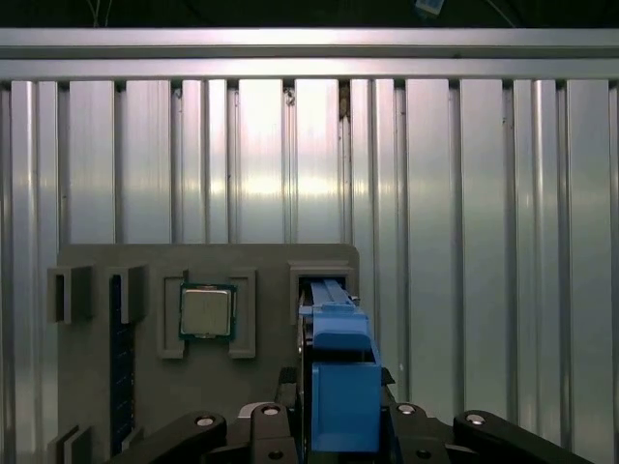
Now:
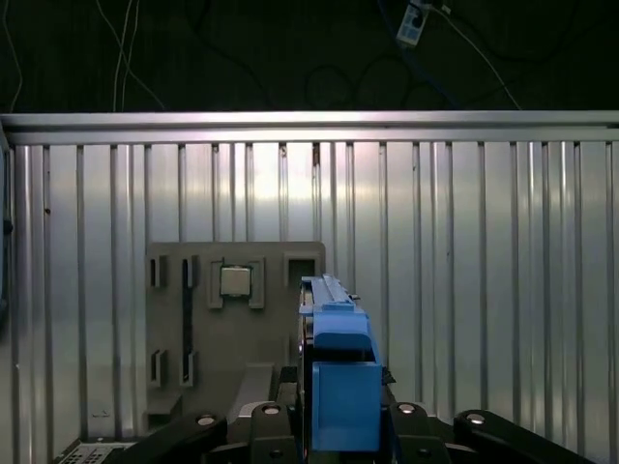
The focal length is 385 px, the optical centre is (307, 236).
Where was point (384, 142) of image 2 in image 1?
[456, 80]
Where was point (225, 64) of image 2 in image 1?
hidden
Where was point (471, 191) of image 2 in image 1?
[599, 164]
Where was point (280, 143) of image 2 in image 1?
[285, 81]
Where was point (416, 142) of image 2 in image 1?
[508, 80]
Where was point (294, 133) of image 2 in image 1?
[308, 64]
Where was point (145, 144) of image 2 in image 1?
[59, 81]
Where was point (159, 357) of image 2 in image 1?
[71, 443]
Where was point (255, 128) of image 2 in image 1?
[244, 54]
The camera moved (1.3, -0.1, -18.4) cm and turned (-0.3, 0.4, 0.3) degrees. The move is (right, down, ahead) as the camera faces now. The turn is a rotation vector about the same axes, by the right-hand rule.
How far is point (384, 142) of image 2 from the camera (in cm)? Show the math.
In image 1: (456, 80)
Lens distortion: small
With the camera's turn undone = (456, 80) rotated by (0.3, -0.4, -0.3) degrees = (452, 77)
Parallax in x = 452 - 384 = 68 px
Pixels from centre = 452 - 307 = 145 px
Depth = (focal length * move right - pixels from centre * move ahead) / parallax = (385 * 1.3 - 145 * (-18.4)) / 68 = (500.5 - (-2668)) / 68 = 3168.5 / 68 = 46.6 cm
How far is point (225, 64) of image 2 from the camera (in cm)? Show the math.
In image 1: hidden, so can't triangulate
Depth by eye ~ 128.6 cm
